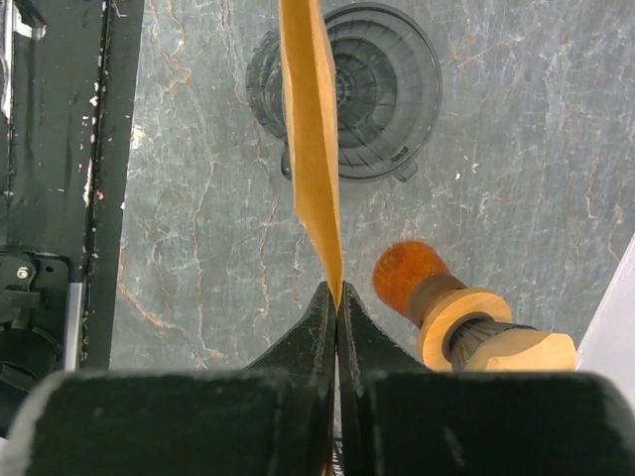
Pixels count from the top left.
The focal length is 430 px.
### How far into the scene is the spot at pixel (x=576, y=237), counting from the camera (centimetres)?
From the viewpoint of this photo, the spot at pixel (x=576, y=237) is 59.6 centimetres away.

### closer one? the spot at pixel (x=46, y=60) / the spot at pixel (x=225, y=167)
Between the spot at pixel (x=46, y=60) and the spot at pixel (x=225, y=167), the one more in the foreground is the spot at pixel (x=46, y=60).

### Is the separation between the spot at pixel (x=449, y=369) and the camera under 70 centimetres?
yes

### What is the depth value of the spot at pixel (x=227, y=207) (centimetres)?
The distance between the lens and the spot at pixel (x=227, y=207) is 44.0 centimetres.

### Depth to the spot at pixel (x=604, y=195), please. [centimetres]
From the viewpoint of this photo, the spot at pixel (x=604, y=195) is 58.2 centimetres away.

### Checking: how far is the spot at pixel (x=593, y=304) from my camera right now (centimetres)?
From the lens, the spot at pixel (x=593, y=304) is about 66.4 centimetres away.

